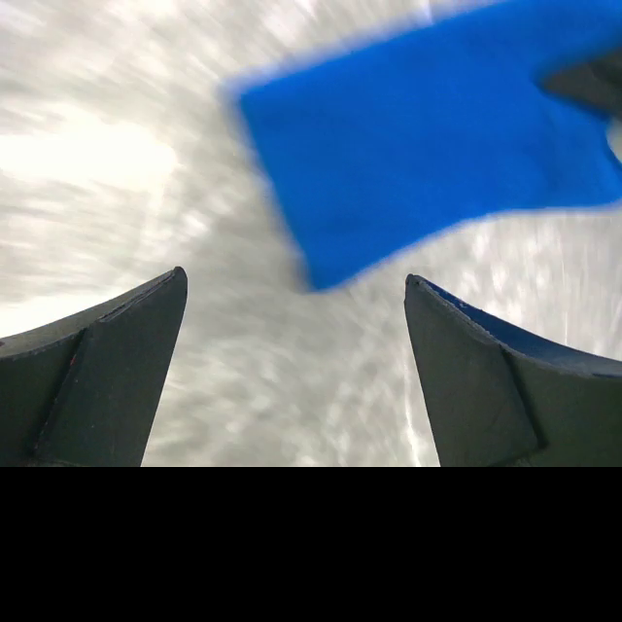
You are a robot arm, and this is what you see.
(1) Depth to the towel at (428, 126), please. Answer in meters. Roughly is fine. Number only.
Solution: 0.32
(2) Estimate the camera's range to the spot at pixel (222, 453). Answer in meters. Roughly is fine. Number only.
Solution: 0.31
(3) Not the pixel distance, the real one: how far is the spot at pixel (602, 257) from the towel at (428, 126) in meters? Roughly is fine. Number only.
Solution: 0.29
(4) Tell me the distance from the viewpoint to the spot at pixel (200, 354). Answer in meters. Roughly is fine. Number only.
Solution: 0.30
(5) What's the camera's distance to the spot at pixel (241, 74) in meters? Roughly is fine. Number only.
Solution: 0.29
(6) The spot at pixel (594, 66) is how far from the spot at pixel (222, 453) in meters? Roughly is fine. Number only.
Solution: 0.40
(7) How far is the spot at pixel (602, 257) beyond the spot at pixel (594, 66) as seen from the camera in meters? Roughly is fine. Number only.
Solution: 0.17
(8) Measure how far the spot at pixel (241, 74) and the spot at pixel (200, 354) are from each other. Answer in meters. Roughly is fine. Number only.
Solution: 0.22
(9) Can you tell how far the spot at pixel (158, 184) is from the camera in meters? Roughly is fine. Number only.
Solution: 0.28
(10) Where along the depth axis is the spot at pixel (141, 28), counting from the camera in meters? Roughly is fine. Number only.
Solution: 0.27
